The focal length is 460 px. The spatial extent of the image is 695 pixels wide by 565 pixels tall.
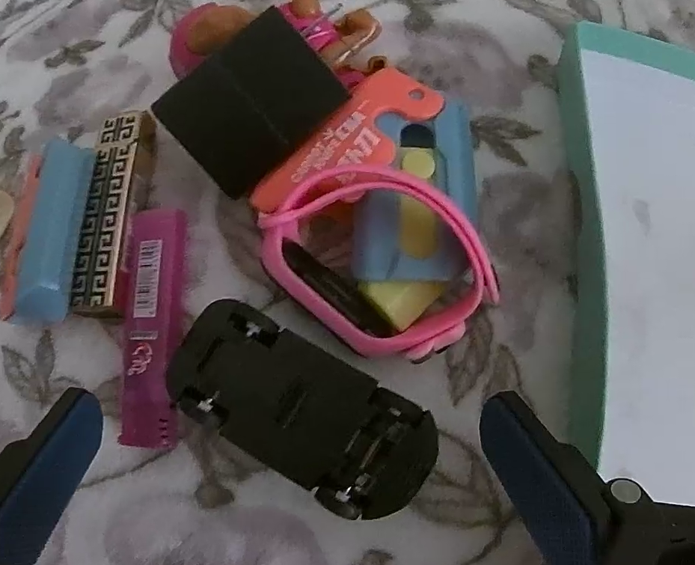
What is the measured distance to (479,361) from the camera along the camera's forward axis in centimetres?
13.6

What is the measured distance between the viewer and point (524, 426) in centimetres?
9.2

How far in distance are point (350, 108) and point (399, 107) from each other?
1.6 cm

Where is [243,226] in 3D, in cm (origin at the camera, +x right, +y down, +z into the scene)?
(-3.5, -1.9, 15.3)

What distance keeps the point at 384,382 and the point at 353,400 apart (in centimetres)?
2.5

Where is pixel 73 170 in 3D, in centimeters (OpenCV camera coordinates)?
(-9.3, -3.8, 13.4)

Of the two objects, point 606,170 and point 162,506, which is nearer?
point 162,506

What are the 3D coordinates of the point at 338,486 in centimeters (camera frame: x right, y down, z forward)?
(-0.1, 5.1, 10.9)

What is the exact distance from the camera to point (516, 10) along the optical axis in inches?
6.91

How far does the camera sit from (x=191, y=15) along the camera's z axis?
14.3cm

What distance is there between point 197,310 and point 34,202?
6.9 centimetres

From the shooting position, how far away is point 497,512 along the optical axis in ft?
0.40

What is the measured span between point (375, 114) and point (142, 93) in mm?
107

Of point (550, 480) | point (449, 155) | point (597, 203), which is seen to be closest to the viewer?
point (550, 480)

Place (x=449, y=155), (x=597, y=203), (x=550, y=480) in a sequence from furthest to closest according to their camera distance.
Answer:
(x=449, y=155)
(x=597, y=203)
(x=550, y=480)

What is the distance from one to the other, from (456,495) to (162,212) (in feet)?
0.43

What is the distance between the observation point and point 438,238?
0.13 meters

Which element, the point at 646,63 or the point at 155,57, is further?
the point at 155,57

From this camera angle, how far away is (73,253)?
0.438 feet

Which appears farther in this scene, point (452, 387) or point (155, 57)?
point (155, 57)

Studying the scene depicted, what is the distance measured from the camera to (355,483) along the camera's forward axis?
10.8cm

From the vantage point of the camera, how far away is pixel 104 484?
12.9 centimetres

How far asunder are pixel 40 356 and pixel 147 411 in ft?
0.19
